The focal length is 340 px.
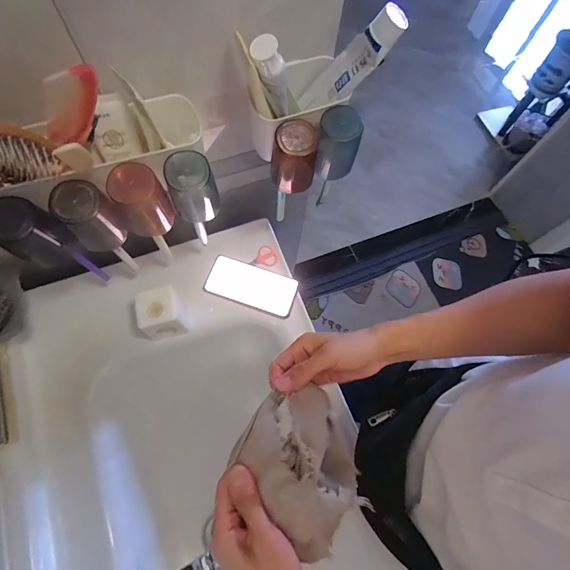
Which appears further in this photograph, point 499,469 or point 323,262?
point 323,262

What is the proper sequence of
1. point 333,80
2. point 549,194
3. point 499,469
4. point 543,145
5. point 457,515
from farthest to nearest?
point 549,194 > point 543,145 > point 333,80 > point 457,515 > point 499,469

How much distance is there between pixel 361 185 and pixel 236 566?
62.62 inches

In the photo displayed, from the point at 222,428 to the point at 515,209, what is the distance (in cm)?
158.2

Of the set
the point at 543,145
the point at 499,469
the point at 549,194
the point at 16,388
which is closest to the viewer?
the point at 499,469

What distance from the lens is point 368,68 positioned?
403mm

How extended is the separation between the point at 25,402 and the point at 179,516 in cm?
31.2

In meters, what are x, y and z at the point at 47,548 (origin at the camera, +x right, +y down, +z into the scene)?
(-0.334, 0.371, 0.483)

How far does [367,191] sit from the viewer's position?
5.382ft

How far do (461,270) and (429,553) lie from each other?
1.340 m

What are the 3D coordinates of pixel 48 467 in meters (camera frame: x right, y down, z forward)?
(-0.366, 0.282, 0.532)

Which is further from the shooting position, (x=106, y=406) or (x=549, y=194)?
(x=549, y=194)

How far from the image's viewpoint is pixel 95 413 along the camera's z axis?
1.899 ft

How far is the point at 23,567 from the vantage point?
0.449 metres

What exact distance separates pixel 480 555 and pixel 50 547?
553 mm

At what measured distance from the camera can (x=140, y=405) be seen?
2.043ft

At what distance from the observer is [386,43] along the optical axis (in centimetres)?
38.0

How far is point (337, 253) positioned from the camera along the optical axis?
59.44 inches

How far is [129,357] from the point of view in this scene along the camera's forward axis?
0.621 metres

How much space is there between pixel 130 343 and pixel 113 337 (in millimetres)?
30

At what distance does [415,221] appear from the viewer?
5.292 ft

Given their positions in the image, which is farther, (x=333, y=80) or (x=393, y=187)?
(x=393, y=187)

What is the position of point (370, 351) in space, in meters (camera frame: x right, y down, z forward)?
(0.090, 0.070, 0.362)
